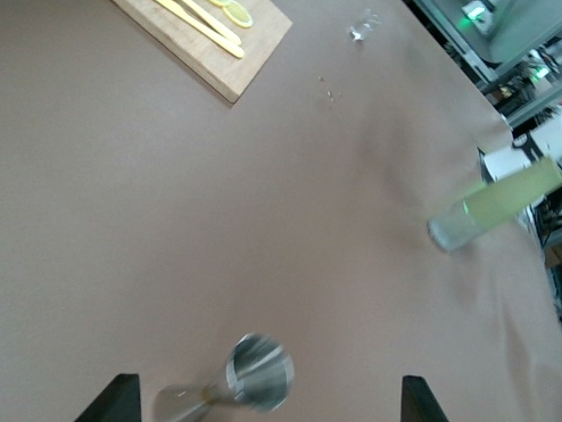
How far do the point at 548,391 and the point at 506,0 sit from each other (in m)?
2.682

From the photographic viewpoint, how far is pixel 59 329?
12.93 inches

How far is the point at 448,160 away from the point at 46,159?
93.0cm

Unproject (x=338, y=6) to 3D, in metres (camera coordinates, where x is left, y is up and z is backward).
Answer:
(-0.150, 0.531, -1.138)

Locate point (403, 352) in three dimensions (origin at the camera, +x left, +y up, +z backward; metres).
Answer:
(-0.162, -0.187, -0.573)

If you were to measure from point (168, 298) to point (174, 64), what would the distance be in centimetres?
32.3

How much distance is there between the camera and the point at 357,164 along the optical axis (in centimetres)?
75.7

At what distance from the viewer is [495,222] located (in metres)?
0.733

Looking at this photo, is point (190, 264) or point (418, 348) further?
point (418, 348)

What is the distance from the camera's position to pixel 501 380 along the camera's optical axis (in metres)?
0.695

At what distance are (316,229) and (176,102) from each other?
0.238m

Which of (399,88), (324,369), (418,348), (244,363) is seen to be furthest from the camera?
(399,88)

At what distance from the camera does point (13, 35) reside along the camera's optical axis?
1.439 ft

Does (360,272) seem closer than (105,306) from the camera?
No

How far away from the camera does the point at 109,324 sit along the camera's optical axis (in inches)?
13.91

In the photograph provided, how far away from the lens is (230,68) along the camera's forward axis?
62.2 centimetres

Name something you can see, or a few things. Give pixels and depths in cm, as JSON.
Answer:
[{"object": "jigger", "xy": [231, 380], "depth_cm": 28.6}]

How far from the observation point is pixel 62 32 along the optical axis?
48.1 centimetres
